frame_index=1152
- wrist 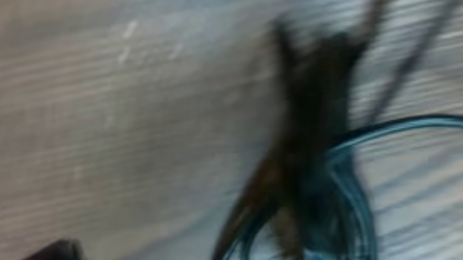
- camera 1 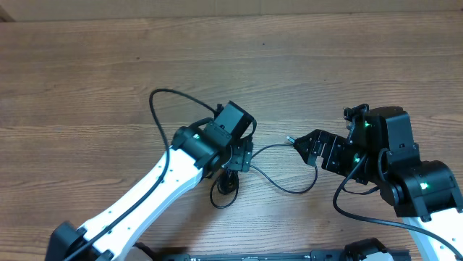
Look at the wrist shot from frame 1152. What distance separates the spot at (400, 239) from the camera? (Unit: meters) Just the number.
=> 0.232
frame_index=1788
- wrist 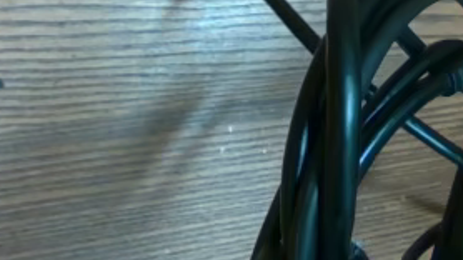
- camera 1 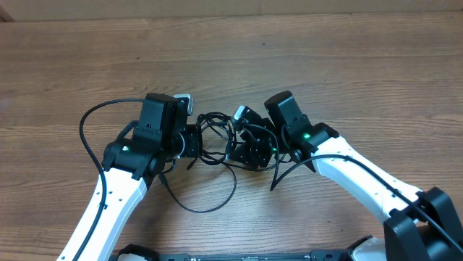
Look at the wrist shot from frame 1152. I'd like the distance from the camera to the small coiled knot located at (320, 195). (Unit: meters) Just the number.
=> 0.214
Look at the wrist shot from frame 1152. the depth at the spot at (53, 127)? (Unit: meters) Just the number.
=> 0.230
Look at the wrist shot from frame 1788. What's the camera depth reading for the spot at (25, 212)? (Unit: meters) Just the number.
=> 0.247
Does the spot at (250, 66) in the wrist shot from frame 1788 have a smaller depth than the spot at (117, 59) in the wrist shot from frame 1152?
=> No.
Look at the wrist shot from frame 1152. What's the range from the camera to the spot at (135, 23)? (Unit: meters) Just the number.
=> 0.219
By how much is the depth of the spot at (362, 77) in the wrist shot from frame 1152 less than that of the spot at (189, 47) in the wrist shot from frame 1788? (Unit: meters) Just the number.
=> 0.038
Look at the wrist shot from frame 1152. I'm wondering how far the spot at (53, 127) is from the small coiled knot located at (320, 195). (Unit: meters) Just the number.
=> 0.109
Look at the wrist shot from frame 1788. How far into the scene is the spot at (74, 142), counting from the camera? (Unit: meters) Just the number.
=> 0.249
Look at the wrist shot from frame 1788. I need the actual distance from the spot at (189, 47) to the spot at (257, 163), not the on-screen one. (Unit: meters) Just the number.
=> 0.064
